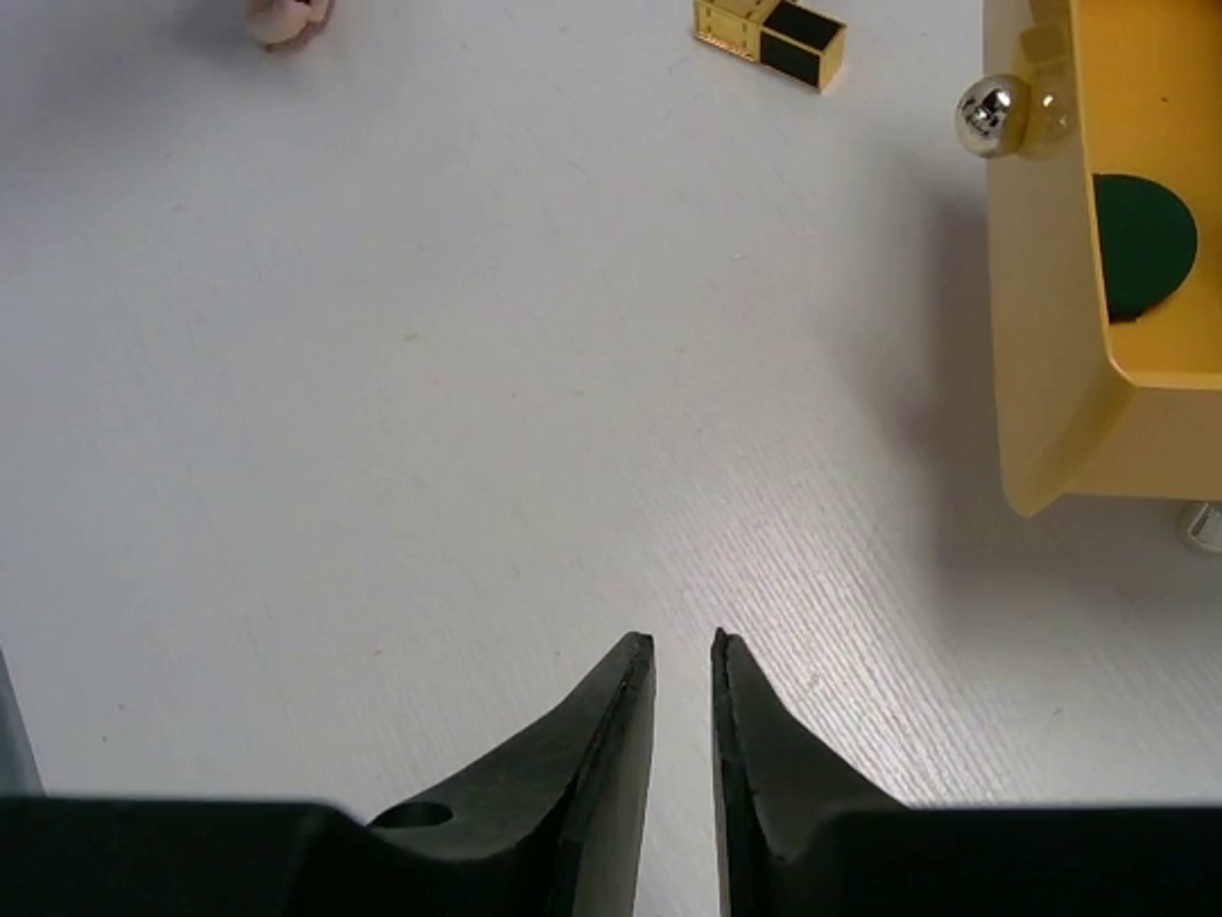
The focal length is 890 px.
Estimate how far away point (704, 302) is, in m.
0.401
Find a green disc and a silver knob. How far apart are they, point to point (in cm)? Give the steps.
Green disc: at (1141, 236), depth ≈ 27.9 cm
Silver knob: at (985, 112), depth ≈ 25.7 cm
Difference across the image ≈ 6.3 cm
Depth difference = 27.9 - 25.7 = 2.2 cm
Total distance = sqrt(difference across the image^2 + depth difference^2) = sqrt(6.3^2 + 2.2^2) = 6.7 cm
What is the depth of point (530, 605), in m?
0.357
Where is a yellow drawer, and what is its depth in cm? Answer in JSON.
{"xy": [1055, 340], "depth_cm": 22.7}
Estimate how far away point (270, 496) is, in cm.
37.4
